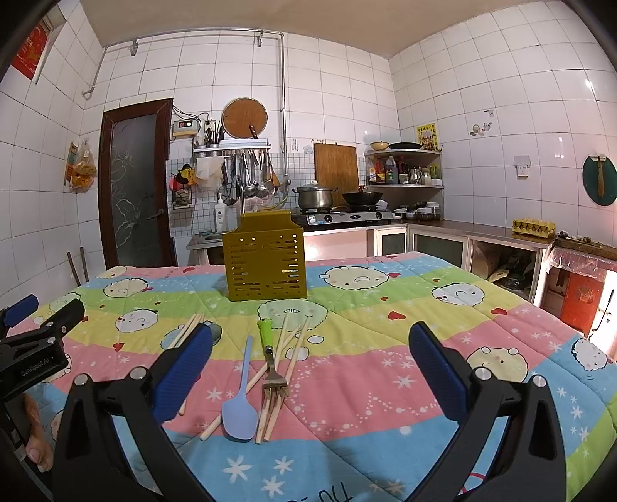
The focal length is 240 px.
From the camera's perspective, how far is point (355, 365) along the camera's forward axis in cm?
24.0

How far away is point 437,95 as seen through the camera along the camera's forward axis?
1.693 meters

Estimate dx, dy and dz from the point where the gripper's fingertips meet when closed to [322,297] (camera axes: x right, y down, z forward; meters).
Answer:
(0.024, 0.045, 0.305)

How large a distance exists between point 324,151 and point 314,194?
2.072 feet

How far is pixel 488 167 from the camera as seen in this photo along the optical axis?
4.735 ft

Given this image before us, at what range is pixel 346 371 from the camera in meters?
0.232

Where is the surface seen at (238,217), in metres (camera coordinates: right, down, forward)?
(-0.547, -0.277, 1.757)

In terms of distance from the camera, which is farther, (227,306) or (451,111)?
(451,111)

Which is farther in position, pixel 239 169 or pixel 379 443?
pixel 239 169

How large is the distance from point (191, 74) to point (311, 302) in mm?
2105

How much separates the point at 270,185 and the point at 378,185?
1018 mm

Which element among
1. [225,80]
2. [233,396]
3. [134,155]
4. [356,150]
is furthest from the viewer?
[356,150]

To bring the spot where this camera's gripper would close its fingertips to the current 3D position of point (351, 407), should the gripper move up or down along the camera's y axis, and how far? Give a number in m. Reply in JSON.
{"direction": "down", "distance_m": 0.101}

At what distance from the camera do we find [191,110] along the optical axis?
1470 millimetres

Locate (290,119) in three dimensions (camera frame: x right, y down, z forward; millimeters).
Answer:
(-159, -1145, 1811)

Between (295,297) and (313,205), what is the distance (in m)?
1.228

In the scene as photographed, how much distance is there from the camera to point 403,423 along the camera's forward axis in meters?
0.149

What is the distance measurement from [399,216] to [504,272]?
3.902 feet

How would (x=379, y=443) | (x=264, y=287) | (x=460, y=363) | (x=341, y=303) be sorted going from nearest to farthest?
(x=460, y=363), (x=379, y=443), (x=341, y=303), (x=264, y=287)

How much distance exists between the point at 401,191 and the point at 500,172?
1094 millimetres

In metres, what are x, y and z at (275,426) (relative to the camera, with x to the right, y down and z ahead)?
(-0.029, 0.148, 0.163)

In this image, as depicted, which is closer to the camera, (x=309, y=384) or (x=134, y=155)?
(x=309, y=384)

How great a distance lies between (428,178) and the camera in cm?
189.3

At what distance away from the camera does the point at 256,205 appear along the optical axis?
1.759 m

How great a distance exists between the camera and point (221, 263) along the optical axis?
1337 millimetres

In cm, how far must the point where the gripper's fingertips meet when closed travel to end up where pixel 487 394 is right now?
9.8

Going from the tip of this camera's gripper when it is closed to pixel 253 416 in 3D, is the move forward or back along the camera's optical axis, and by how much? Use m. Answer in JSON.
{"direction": "forward", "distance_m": 0.042}
